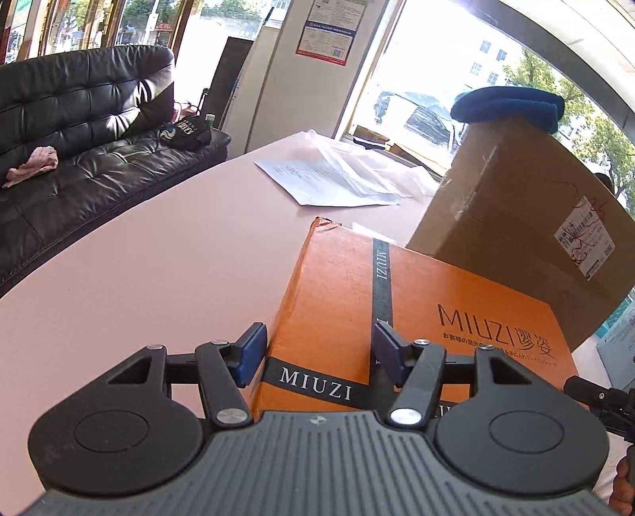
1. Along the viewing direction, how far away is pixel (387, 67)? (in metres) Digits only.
2.861
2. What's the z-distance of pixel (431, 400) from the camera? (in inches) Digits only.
2.6
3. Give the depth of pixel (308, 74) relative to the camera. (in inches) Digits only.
55.0
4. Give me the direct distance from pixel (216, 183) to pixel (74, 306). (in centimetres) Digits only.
33.8
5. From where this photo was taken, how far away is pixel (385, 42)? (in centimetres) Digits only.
148.5
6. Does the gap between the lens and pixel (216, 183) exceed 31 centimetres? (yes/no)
Yes.
